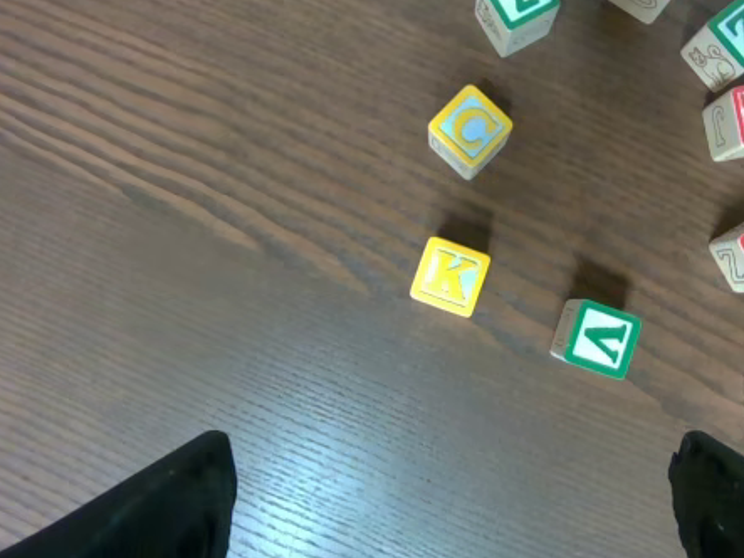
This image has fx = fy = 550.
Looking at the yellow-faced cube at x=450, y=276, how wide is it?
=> 30 mm
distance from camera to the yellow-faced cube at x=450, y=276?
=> 251 mm
